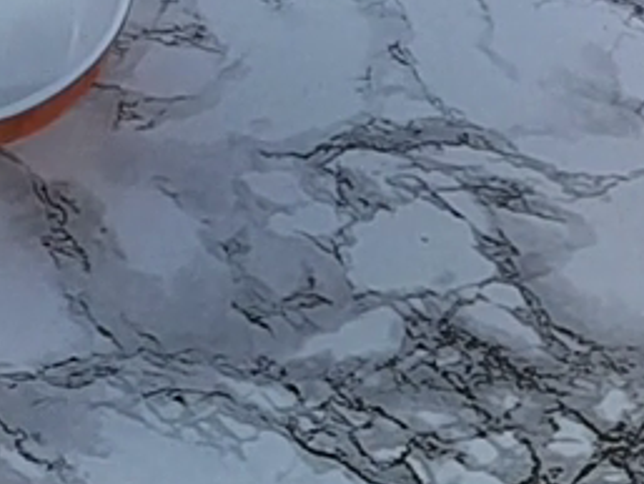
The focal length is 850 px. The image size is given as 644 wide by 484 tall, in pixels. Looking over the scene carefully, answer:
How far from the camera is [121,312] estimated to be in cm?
30.2

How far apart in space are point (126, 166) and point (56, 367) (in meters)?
0.083

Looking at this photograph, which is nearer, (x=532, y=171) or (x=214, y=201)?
(x=214, y=201)

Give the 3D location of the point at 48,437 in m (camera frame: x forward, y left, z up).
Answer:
(0.279, 0.096, -0.065)

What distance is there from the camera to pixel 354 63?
362 mm

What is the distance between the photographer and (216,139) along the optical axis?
1.107 feet

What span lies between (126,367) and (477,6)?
0.755 ft

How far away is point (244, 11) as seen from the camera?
1.203 ft

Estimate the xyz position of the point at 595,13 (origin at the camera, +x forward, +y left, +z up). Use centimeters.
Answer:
(39.8, -13.4, 11.6)

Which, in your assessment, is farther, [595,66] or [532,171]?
[595,66]

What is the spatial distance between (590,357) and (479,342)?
46 mm

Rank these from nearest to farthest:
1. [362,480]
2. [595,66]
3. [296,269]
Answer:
[362,480] → [296,269] → [595,66]

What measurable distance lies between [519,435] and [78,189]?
0.191 metres

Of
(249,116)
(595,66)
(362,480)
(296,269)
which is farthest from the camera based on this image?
(595,66)

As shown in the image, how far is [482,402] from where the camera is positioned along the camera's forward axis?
304mm

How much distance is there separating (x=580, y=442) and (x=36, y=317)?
20.6 cm

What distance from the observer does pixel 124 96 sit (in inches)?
13.40

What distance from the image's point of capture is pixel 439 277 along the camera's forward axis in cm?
32.4

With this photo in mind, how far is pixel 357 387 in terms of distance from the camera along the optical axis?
0.987 ft

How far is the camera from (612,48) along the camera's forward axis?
1.277 ft

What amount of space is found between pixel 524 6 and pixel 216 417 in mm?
243

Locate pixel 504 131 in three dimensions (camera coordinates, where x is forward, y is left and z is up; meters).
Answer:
(0.358, -0.078, 0.048)
